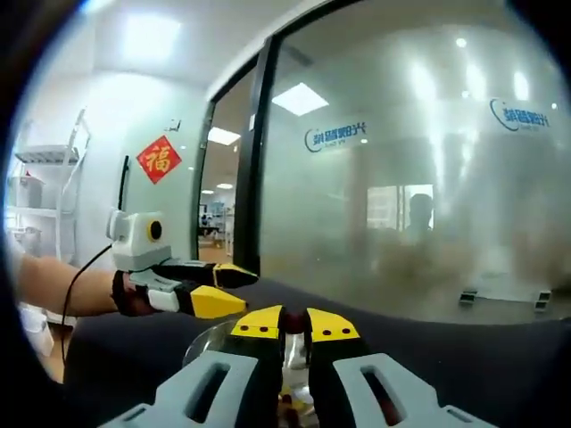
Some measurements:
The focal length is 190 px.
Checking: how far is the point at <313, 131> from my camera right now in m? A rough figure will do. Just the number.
0.64

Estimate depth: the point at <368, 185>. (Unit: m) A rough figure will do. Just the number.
0.51

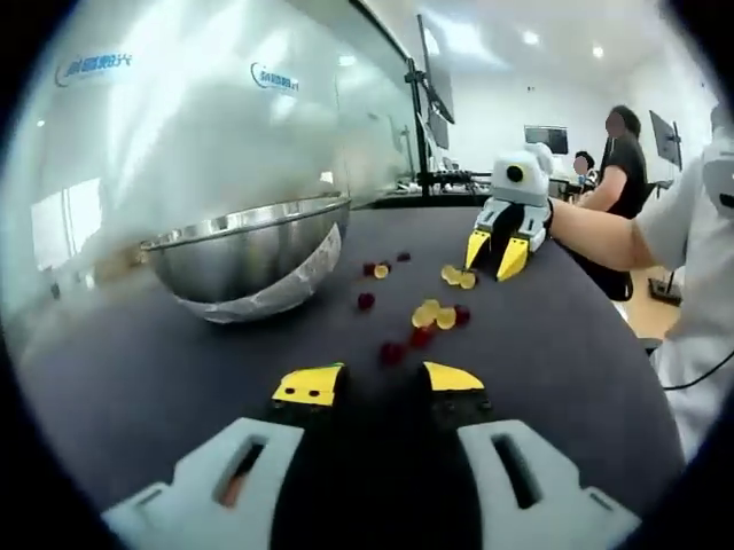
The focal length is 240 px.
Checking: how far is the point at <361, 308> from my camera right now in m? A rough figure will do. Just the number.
0.20

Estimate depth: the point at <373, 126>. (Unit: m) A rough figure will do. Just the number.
1.40

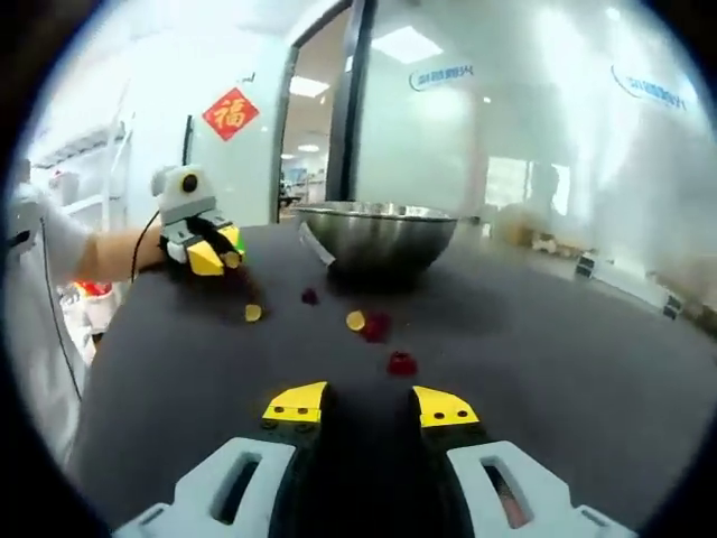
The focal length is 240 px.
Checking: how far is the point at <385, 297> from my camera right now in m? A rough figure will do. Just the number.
0.25

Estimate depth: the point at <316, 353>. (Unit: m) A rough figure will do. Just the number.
0.15

